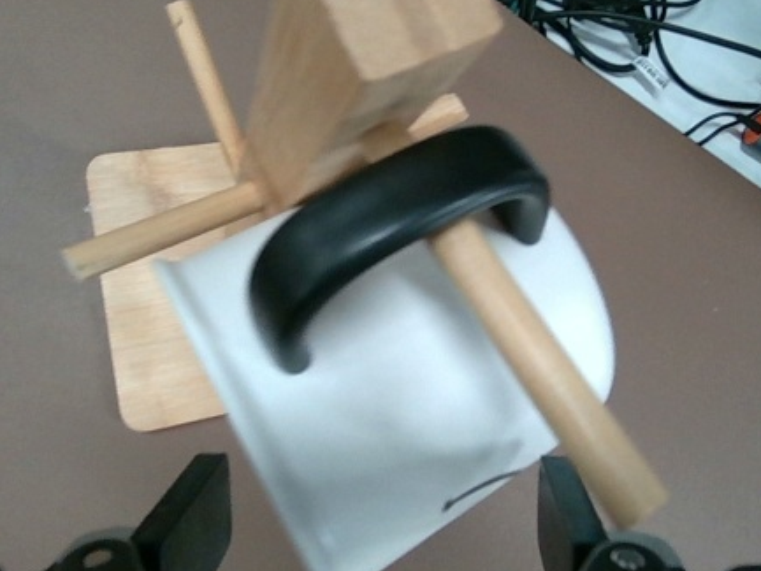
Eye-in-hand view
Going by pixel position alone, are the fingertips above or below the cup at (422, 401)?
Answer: Below.
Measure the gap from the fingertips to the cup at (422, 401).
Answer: Approximately 42 millimetres.
